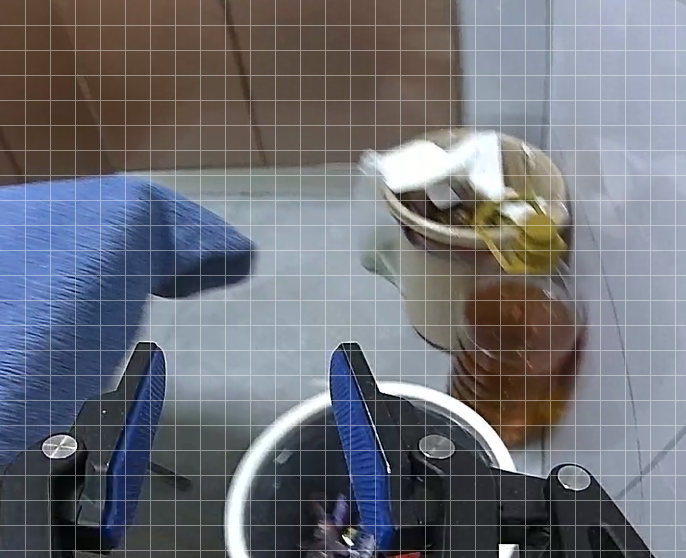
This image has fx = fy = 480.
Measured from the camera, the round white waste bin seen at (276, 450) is 41.9 centimetres away.
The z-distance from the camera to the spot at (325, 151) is 104.8 centimetres.
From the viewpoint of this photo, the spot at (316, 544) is 47.5 centimetres away.
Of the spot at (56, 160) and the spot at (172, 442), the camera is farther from the spot at (56, 160).
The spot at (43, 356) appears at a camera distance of 25.4 centimetres.
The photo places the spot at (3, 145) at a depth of 78.9 centimetres.
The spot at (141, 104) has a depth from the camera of 101.9 centimetres.
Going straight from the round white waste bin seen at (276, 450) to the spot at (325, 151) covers 77.1 centimetres.
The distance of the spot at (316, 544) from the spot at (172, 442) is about 34.0 centimetres.
